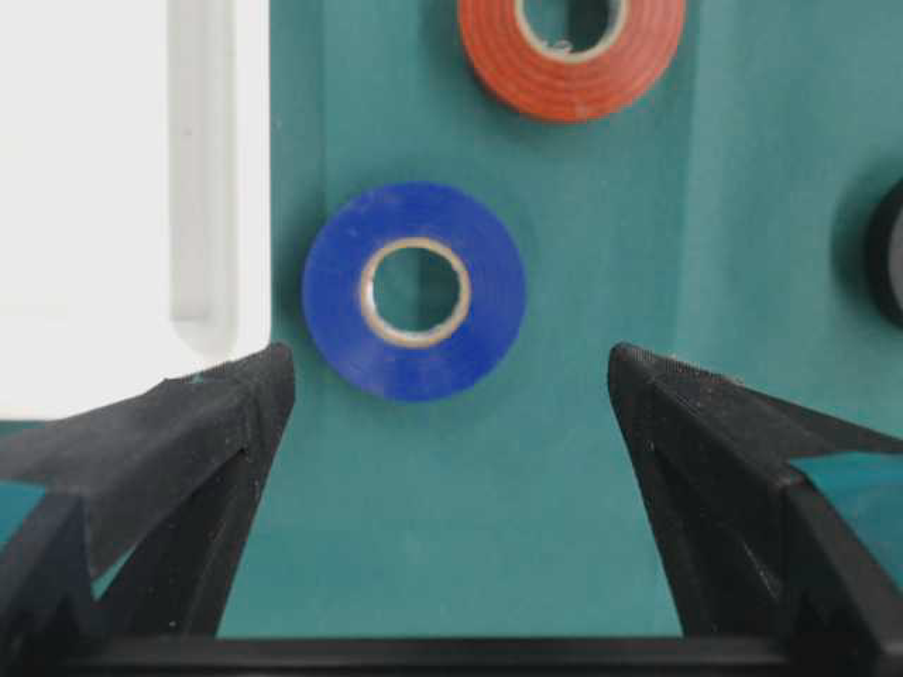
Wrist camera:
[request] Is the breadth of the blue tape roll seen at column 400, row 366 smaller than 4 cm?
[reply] No
